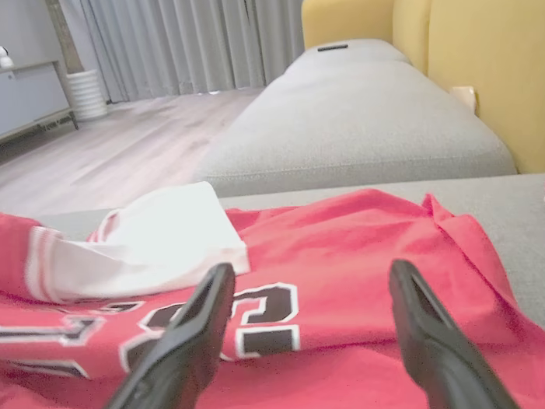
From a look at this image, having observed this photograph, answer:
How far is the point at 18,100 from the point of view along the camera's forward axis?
101.60 inches

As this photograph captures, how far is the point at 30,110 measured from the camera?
2684 millimetres

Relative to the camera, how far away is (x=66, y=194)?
1.767m

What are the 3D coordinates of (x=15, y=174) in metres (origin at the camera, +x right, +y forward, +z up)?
(-1.392, 2.214, 0.157)

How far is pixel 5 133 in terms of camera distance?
2.477m

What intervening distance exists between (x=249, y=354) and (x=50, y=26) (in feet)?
13.251

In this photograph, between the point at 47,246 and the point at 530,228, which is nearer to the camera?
the point at 47,246

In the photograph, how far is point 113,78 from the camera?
404.9 centimetres

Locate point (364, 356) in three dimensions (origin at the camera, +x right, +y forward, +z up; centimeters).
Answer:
(4.4, 17.4, -7.3)

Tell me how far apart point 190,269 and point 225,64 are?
151.17 inches

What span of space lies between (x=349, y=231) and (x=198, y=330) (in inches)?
7.62

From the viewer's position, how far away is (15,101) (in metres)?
2.557

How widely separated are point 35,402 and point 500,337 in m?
0.226

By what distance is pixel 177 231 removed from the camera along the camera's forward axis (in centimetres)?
27.8

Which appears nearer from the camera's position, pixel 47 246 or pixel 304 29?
pixel 47 246

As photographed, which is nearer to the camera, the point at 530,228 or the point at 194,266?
the point at 194,266

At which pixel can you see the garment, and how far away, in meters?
[354, 258], 0.245 meters

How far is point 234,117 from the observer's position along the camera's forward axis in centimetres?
271.3
